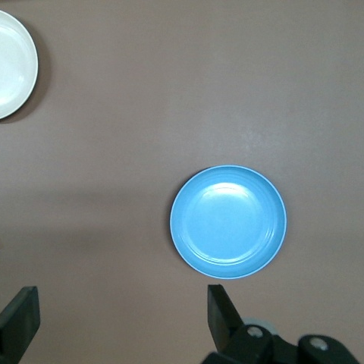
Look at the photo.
- fingertip-to-blue plate @ (229, 220) lateral offset: Right 17 centimeters
- camera range to the blue plate @ (229, 220): 52 centimeters
